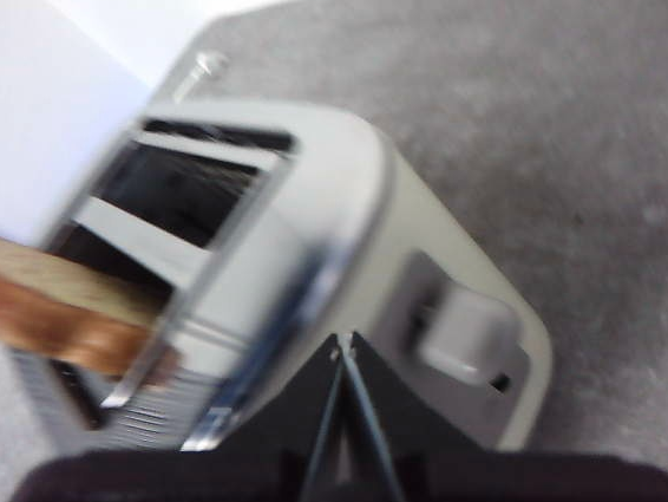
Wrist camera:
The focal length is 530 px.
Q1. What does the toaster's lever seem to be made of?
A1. Grey plastic

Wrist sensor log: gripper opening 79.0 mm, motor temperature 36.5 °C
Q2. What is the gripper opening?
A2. 79.0 mm

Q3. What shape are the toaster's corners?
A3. The toaster's corners are rounded.

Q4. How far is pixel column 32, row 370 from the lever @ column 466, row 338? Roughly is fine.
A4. Roughly 18 cm

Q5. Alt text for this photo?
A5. Blurry close-up of bread in a toaster

